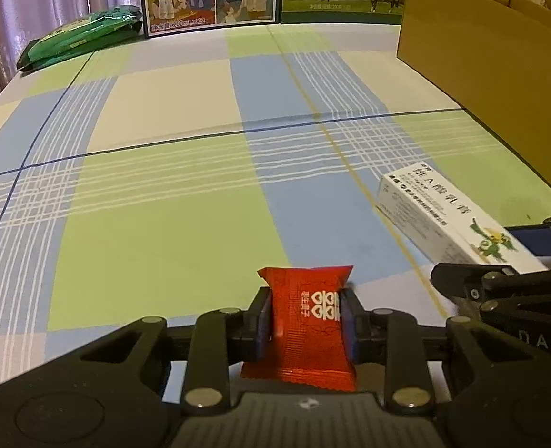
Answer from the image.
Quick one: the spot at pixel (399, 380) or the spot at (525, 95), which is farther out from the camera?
the spot at (525, 95)

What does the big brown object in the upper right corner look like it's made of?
Cardboard

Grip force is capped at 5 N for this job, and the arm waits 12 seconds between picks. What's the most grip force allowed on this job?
5 N

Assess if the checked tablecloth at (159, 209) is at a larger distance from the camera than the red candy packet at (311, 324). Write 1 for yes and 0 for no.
1

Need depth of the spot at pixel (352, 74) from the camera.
0.380 m

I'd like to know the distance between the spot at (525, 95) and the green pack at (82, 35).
0.576 m

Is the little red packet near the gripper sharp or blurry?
The red packet looks fairly sharp, with its crimped edges and creases easy to see.

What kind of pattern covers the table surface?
It has a large plaid pattern of pale green, blue and cream blocks crossed by thin lines.

